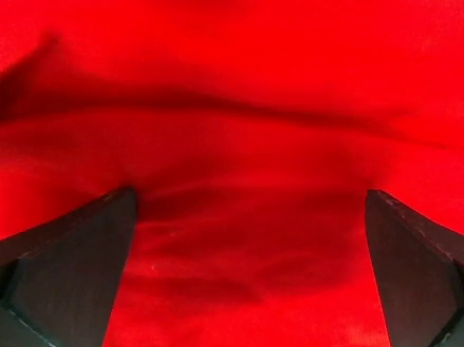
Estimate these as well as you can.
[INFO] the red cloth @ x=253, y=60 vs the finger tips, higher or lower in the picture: higher
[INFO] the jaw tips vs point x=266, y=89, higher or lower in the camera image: lower
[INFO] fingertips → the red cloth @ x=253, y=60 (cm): 5.2
